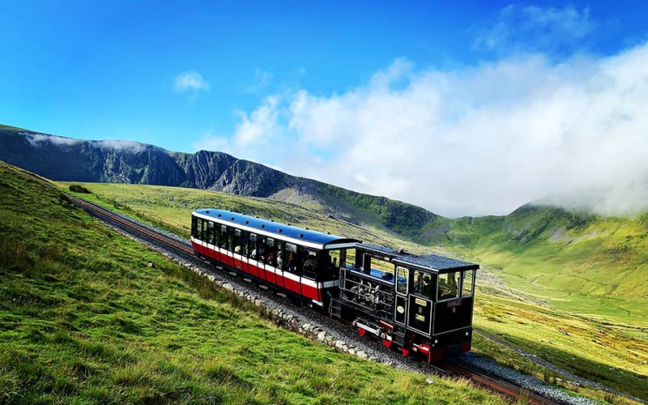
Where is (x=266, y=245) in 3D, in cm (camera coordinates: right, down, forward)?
(-406, 302, 2631)

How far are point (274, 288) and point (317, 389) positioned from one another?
49.8 feet

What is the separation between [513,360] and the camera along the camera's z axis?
2562 centimetres

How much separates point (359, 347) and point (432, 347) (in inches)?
144

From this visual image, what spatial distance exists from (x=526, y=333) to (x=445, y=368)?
3681cm

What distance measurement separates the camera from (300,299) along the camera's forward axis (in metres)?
23.9

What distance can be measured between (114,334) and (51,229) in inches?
647

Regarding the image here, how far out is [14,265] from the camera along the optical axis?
14797 mm

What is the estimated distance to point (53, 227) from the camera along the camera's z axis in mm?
24969

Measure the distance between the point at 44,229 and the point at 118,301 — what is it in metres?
12.1

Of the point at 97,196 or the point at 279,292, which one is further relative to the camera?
the point at 97,196

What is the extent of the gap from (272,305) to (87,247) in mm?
12114

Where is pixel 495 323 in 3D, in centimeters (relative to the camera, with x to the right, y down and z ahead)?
(2242, 1585, 4847)

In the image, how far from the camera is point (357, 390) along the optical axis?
1170cm

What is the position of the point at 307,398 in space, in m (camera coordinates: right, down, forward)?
(-0.46, 5.42, 10.26)

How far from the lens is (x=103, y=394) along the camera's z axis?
7.38 meters

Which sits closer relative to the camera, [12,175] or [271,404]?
[271,404]

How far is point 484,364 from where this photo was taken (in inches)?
755

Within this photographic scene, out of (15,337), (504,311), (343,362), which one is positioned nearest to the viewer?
(15,337)

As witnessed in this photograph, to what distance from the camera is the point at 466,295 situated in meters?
18.6

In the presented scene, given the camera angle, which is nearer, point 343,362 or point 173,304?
point 343,362

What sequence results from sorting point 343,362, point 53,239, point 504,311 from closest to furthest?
point 343,362, point 53,239, point 504,311

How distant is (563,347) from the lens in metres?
43.7
